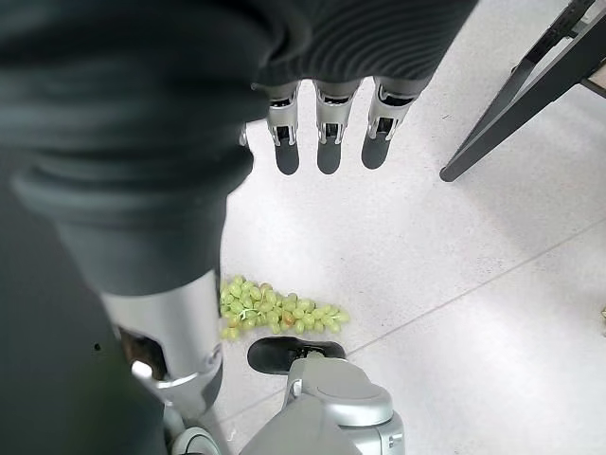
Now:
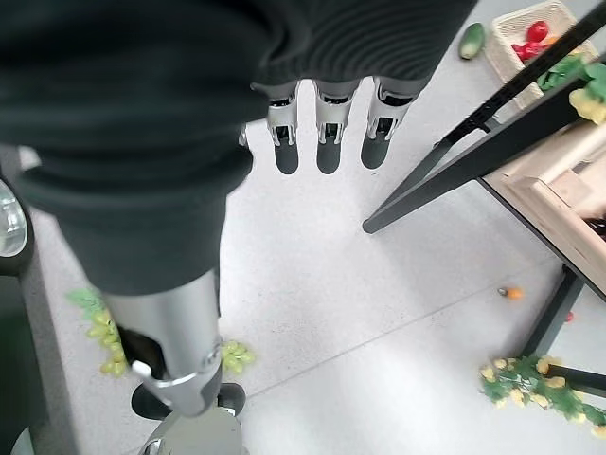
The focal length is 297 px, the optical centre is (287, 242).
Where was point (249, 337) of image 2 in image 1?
[339, 299]
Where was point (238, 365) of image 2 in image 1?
[335, 324]
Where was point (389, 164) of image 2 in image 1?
[462, 103]
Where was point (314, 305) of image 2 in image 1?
[400, 263]
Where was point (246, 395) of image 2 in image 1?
[346, 352]
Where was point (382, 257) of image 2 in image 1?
[467, 204]
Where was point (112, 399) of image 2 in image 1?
[229, 362]
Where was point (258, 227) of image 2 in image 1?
[330, 195]
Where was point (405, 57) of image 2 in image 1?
on the gripper
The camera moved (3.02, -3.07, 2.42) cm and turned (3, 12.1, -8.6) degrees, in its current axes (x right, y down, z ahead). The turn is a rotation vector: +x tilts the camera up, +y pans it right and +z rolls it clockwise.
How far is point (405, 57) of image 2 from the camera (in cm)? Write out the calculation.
Same point in image 1: it moves with the camera, so can't triangulate
Depth: about 7.7 cm
